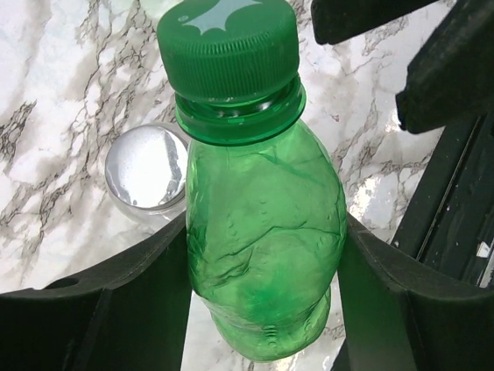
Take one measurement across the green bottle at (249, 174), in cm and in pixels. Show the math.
True span ≈ 4.4 cm
Edges: (187, 183), (330, 163)
Span in pixels = √((330 - 187)² + (183 - 163)²) = 144 px
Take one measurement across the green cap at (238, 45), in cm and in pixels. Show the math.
True span ≈ 2.7 cm
Edges: (160, 51), (298, 42)
Span in pixels = √((298 - 160)² + (51 - 42)²) = 138 px
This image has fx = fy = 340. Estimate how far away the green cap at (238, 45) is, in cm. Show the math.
Depth = focal length × true span / span in pixels = 340 × 2.7 / 138 = 6.7 cm
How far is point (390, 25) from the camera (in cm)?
38.3
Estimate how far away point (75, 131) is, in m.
0.333
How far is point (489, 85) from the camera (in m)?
0.061
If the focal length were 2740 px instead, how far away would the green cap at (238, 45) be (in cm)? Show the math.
Depth = focal length × true span / span in pixels = 2740 × 2.7 / 138 = 53.6 cm
